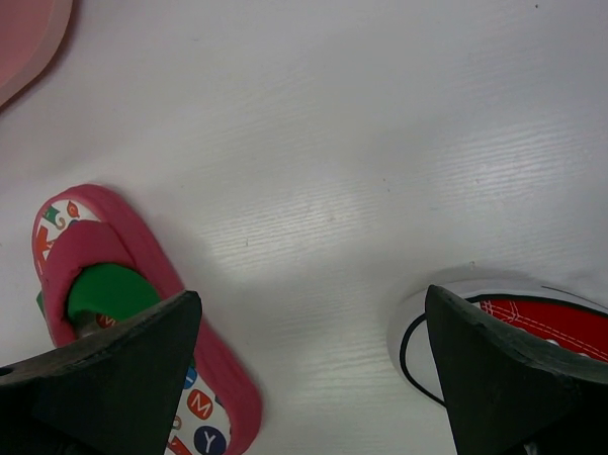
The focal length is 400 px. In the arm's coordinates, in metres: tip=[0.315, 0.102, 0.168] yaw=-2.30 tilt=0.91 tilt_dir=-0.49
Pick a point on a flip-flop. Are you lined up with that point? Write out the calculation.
Flip-flop: at (104, 268)
Going straight down, the gripper lands at: (377, 272)
Gap right in the image ≈ -0.177 m
Gap up in the image ≈ 0.004 m
Image right, in the arm's axes = (cos(yaw), sin(yaw)) = (cos(-2.30), sin(-2.30)) = (-0.666, -0.746)
Image up, in the arm's axes = (-sin(yaw), cos(yaw)) = (0.746, -0.666)
Move = gap right · image right + gap up · image up = -0.177 · (-0.666, -0.746) + 0.004 · (0.746, -0.666) = (0.121, 0.129) m
Goal = tip + move = (0.315, 0.102) + (0.121, 0.129) = (0.436, 0.231) m
Distance to move = √(0.121² + 0.129²) = 0.177 m
Lined up (within 0.02 m)? 0.177 ≥ 0.02, so no
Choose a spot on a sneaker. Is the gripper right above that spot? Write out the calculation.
Sneaker: at (565, 319)
Going straight down, the gripper lands at: (377, 272)
Gap right in the image ≈ 0.112 m
Gap up in the image ≈ -0.023 m
Image right, in the arm's axes = (cos(yaw), sin(yaw)) = (cos(-2.30), sin(-2.30)) = (-0.666, -0.746)
Image up, in the arm's axes = (-sin(yaw), cos(yaw)) = (0.746, -0.666)
Move = gap right · image right + gap up · image up = 0.112 · (-0.666, -0.746) + (-0.023) · (0.746, -0.666) = (-0.092, -0.068) m
Goal = tip + move = (0.315, 0.102) + (-0.092, -0.068) = (0.223, 0.034) m
Distance to move = √((-0.092)² + (-0.068)²) = 0.114 m
Lined up (within 0.02 m)? 0.114 ≥ 0.02, so no
